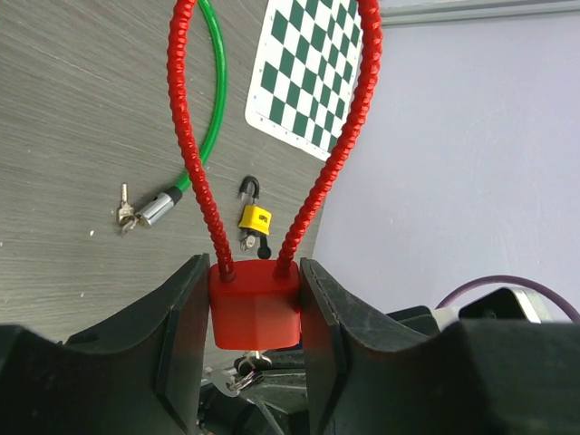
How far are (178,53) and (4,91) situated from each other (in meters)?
0.253

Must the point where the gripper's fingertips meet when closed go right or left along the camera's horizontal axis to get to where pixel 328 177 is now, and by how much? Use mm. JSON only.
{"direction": "right", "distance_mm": 27}

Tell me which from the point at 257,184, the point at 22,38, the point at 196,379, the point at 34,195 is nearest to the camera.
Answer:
the point at 196,379

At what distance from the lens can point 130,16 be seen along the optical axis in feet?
1.176

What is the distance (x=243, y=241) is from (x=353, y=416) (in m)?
0.528

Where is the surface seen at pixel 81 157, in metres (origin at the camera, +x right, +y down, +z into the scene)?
(-0.190, -0.055, 0.341)

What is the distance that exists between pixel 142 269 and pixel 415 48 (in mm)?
708

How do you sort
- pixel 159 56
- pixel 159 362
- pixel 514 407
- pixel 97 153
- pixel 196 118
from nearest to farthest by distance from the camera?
1. pixel 514 407
2. pixel 159 362
3. pixel 97 153
4. pixel 159 56
5. pixel 196 118

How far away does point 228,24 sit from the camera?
475 millimetres

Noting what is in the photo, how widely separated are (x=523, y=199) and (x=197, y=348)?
73.4 cm

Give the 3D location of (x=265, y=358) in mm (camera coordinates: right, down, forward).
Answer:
(-11, 64, 176)

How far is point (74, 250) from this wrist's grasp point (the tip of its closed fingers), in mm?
278

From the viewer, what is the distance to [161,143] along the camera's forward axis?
1.376 feet

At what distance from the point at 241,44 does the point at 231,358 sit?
468 millimetres

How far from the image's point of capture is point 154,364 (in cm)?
6.9

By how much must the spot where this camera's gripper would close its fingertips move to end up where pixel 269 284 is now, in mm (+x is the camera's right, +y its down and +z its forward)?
(8, 4, -12)

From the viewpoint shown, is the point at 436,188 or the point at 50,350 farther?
the point at 436,188

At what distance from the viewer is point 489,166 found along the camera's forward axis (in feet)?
2.412

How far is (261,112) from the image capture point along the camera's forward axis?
56.7 centimetres

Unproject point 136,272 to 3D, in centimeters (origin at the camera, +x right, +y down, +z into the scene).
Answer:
(-17.1, 6.1, 42.2)

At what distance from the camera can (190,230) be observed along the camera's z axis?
485mm

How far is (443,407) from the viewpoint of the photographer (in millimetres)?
40

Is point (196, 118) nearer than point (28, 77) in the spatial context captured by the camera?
No

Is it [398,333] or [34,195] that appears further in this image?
[34,195]

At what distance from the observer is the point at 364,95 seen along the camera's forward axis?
0.111 metres

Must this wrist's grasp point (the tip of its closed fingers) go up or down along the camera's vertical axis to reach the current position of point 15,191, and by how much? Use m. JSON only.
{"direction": "up", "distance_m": 0.040}

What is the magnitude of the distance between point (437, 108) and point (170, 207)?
592mm
